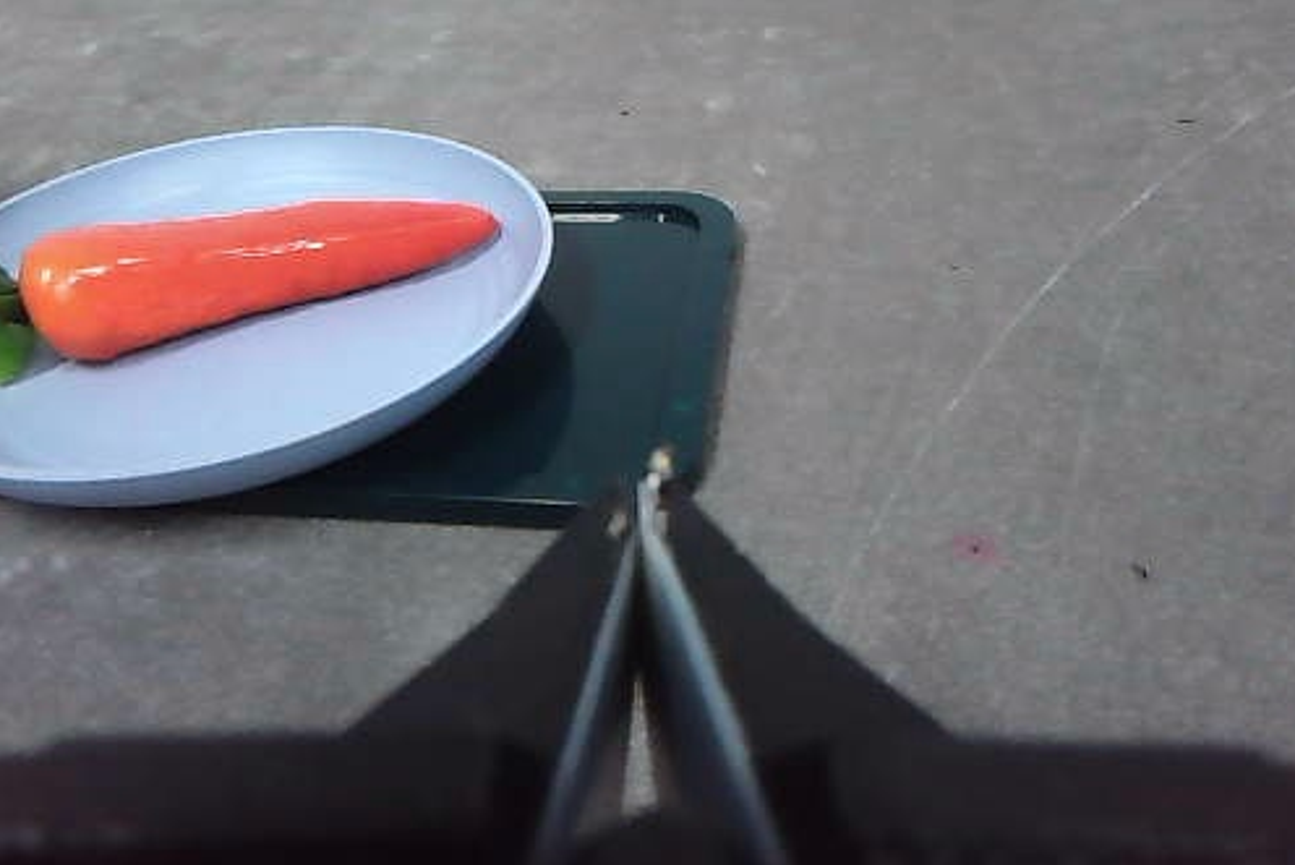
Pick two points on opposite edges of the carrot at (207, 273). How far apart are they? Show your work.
True size ≈ 13.9 cm
Endpoints: (25, 304), (496, 226)
Size in the image = √((496 − 25)² + (304 − 226)²) = 477 px
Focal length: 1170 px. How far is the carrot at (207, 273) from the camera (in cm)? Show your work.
Depth = focal length × true size ÷ size in the image = 1170 × 13.9 ÷ 477 = 34.1 cm
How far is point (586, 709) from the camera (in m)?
0.087
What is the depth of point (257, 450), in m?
0.285
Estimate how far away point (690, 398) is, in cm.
33.1
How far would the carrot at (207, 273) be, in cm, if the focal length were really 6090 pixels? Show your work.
Depth = focal length × true size ÷ size in the image = 6090 × 13.9 ÷ 477 = 177.5 cm
